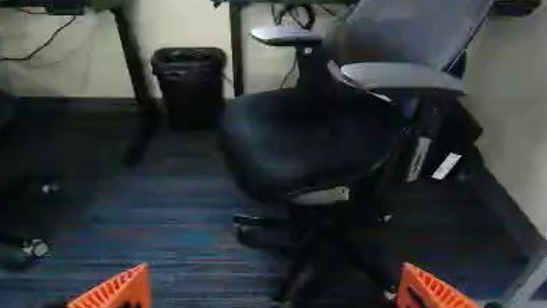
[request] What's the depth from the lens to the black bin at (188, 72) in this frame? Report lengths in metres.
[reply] ~1.723 metres
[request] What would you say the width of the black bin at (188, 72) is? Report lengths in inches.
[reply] ~12.6 inches
